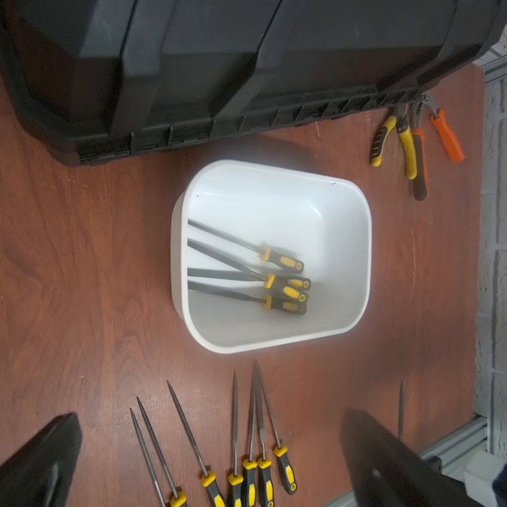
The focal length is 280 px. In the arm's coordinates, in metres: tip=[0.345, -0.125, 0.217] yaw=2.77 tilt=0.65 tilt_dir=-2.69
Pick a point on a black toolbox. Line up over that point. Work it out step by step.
Black toolbox: at (127, 78)
Spot straight below the gripper: (116, 315)
Gap right in the image ≈ -0.020 m, ignoring height (the point only appears right of the landing spot because of the viewpoint)
Gap up in the image ≈ 0.122 m
Image right, in the arm's axes = (cos(yaw), sin(yaw)) = (cos(2.77), sin(2.77)) = (-0.932, 0.363)
Image up, in the arm's axes = (-sin(yaw), cos(yaw)) = (-0.363, -0.932)
Move = gap right × image right + gap up × image up = -0.020 × (-0.932, 0.363) + 0.122 × (-0.363, -0.932) = (-0.026, -0.121) m
Target = tip + move = (0.345, -0.125) + (-0.026, -0.121) = (0.319, -0.246) m
Distance to move = √((-0.026)² + (-0.121)²) = 0.124 m
Lined up to begin with (within 0.02 m)? 0.124 ≥ 0.02, so no
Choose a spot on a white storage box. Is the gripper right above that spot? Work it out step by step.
White storage box: at (305, 213)
Spot straight below the gripper: (116, 315)
Gap right in the image ≈ 0.239 m
Gap up in the image ≈ 0.105 m
Image right, in the arm's axes = (cos(yaw), sin(yaw)) = (cos(2.77), sin(2.77)) = (-0.932, 0.363)
Image up, in the arm's axes = (-sin(yaw), cos(yaw)) = (-0.363, -0.932)
Move = gap right × image right + gap up × image up = 0.239 × (-0.932, 0.363) + 0.105 × (-0.363, -0.932) = (-0.261, -0.011) m
Target = tip + move = (0.345, -0.125) + (-0.261, -0.011) = (0.084, -0.136) m
Distance to move = √((-0.261)² + (-0.011)²) = 0.261 m
Lined up (within 0.02 m)? 0.261 ≥ 0.02, so no
